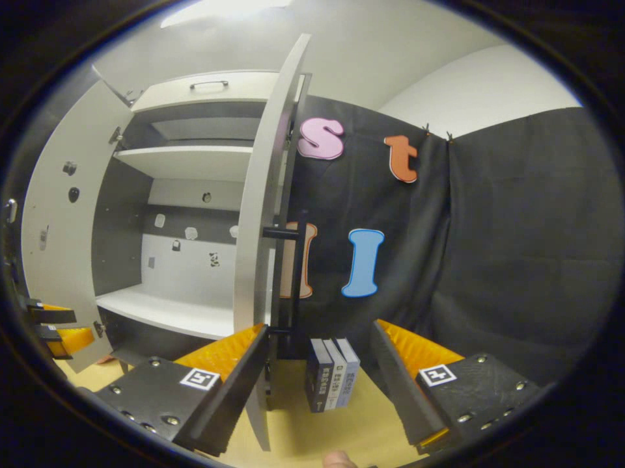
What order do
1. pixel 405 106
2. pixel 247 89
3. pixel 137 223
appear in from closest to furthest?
pixel 247 89
pixel 137 223
pixel 405 106

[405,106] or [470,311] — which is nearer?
[470,311]

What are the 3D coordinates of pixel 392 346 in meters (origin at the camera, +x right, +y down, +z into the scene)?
(0.047, 0.074, 0.099)

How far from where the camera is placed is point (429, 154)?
792 mm

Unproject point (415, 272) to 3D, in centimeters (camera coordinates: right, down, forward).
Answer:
(42.0, 17.6, 76.9)

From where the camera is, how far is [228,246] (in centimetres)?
65.2

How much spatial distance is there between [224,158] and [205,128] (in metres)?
0.235

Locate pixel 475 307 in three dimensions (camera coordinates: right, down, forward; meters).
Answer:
(0.617, 0.313, 0.564)

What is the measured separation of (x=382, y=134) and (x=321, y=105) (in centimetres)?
31.0

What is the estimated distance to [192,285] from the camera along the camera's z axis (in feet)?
2.056

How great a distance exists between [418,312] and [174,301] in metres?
0.982

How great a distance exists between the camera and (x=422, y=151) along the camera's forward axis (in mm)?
805

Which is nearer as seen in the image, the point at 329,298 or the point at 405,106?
the point at 329,298

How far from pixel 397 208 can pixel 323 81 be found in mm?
1291

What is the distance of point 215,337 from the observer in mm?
383

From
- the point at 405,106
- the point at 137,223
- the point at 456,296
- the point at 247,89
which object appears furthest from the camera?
the point at 405,106

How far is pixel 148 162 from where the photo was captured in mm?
421

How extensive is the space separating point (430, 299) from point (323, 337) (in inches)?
19.96

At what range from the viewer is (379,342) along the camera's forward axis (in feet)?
0.379

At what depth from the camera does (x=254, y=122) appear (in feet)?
1.641

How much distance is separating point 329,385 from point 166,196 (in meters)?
0.873

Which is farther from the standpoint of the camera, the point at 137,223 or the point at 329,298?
the point at 329,298

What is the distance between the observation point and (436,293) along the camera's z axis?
763mm
